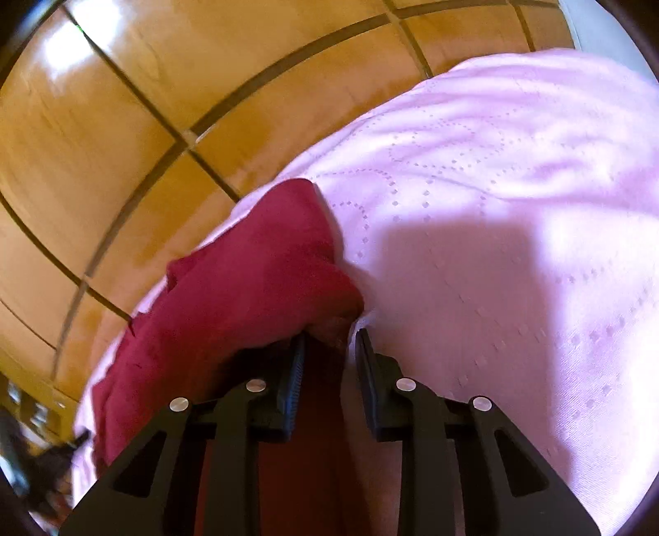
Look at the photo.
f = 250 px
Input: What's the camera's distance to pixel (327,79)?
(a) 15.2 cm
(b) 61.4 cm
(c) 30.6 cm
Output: (c) 30.6 cm
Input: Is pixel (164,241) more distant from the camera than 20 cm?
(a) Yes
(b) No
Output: (a) Yes
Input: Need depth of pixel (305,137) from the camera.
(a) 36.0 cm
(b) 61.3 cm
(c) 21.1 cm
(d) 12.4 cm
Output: (a) 36.0 cm
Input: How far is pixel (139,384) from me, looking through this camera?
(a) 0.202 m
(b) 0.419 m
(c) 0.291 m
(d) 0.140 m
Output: (d) 0.140 m
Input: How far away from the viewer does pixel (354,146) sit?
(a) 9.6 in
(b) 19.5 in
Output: (a) 9.6 in
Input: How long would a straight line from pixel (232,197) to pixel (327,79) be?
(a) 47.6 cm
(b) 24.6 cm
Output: (b) 24.6 cm
